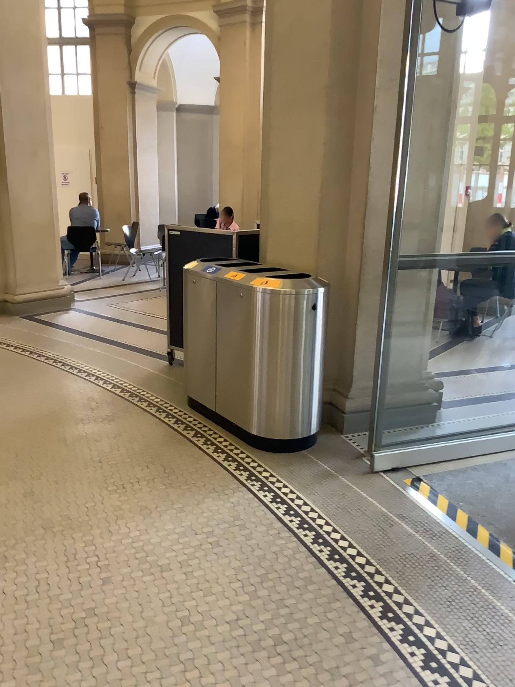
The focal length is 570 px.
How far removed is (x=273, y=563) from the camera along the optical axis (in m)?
2.37

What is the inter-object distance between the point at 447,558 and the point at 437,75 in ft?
8.68

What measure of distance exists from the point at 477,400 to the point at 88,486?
286 cm

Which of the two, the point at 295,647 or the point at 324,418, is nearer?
the point at 295,647

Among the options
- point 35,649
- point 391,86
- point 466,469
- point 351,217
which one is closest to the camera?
point 35,649

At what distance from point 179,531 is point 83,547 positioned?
417mm

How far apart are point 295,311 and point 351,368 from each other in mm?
729

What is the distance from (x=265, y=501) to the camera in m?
2.84

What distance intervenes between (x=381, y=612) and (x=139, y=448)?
5.75 feet

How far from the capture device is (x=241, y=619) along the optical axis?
6.76 feet

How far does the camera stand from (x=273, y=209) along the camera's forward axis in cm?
395

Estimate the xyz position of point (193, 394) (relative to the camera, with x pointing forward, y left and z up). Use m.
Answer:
(3.97, 0.46, -0.37)

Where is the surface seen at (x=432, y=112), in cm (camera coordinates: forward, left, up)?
(339, -103, 136)

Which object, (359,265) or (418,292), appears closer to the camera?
(359,265)

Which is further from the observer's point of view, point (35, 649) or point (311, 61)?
point (311, 61)

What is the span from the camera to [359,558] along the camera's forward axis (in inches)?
95.1

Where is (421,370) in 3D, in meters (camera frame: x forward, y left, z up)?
(3.99, -1.14, -0.20)

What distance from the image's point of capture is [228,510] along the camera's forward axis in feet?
9.06

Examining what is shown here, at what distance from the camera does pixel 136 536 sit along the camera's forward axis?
8.31 feet

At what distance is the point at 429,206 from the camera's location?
356 cm

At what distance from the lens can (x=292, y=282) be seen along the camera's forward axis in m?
3.18

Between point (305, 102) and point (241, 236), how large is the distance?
1.06 m

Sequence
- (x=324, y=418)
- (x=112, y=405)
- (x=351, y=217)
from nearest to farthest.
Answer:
(x=351, y=217)
(x=324, y=418)
(x=112, y=405)
